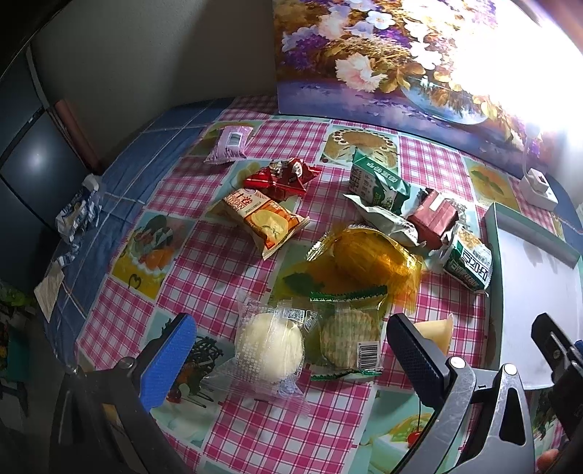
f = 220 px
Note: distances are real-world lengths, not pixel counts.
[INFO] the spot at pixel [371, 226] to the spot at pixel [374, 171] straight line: 7.1 centimetres
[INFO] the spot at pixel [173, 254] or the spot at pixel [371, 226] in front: the spot at pixel [371, 226]
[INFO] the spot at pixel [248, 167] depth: 31.6 centimetres
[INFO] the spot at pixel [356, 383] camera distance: 16.7 centimetres
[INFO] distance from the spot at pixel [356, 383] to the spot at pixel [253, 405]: 9.5 centimetres
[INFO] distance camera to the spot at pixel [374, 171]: 22.6 centimetres
